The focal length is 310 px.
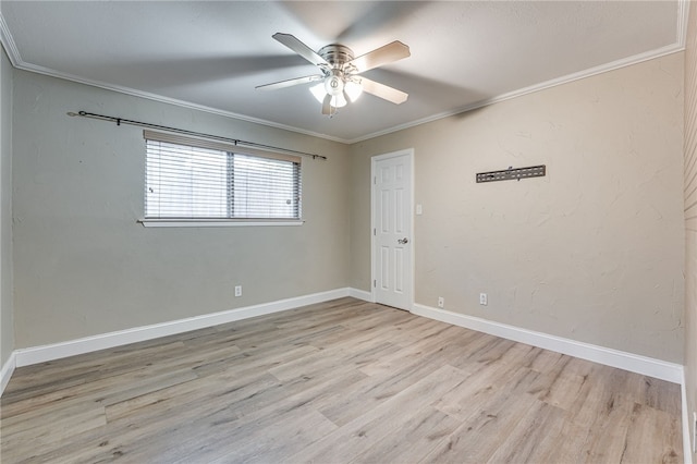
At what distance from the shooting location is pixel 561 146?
2773 mm

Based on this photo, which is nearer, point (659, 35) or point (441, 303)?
point (659, 35)

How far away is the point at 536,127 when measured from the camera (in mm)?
2924

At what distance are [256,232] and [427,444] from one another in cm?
298

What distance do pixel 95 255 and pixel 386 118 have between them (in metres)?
3.37

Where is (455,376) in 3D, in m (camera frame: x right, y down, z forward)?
(0.83, 1.11, 2.38)

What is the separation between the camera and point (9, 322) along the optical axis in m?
2.39

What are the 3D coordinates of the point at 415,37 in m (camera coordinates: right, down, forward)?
(0.46, -1.34, 2.12)

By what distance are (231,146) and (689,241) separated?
4005mm

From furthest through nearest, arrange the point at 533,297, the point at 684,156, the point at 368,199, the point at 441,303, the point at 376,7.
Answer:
the point at 368,199
the point at 441,303
the point at 533,297
the point at 684,156
the point at 376,7

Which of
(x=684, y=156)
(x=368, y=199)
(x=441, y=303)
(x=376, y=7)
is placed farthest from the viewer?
(x=368, y=199)

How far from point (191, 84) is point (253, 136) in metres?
1.04

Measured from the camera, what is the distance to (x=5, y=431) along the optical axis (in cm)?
174

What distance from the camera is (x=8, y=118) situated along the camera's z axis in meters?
2.36

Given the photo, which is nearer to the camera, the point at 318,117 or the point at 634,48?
the point at 634,48

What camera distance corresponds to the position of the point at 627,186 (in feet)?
8.02

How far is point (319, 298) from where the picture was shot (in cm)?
454

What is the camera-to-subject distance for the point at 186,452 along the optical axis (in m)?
1.60

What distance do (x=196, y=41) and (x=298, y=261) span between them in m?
2.82

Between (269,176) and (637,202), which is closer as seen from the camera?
(637,202)

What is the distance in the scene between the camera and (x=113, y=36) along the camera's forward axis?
2.10 m

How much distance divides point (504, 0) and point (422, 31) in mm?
495

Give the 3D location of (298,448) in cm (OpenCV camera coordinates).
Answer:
(-26, 114, 163)
